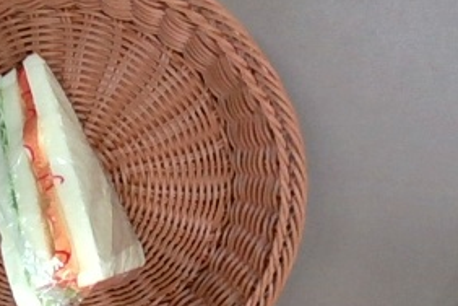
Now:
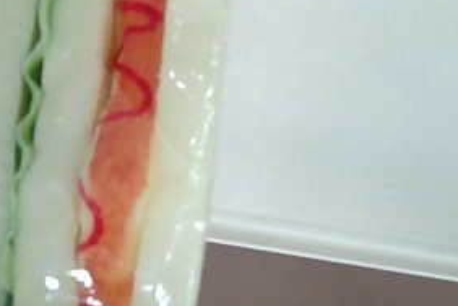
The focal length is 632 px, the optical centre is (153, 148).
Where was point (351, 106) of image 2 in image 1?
out of view
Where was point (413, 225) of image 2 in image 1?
out of view
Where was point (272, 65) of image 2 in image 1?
out of view
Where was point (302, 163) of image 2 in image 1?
out of view
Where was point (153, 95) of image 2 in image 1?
out of view
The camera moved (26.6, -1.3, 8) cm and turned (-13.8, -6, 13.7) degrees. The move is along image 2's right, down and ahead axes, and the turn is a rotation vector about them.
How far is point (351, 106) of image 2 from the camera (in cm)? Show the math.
Same point in image 1: out of view, so can't triangulate
Depth ≈ 35.4 cm
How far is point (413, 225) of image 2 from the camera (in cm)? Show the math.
Same point in image 1: out of view, so can't triangulate
Depth ≈ 39.6 cm
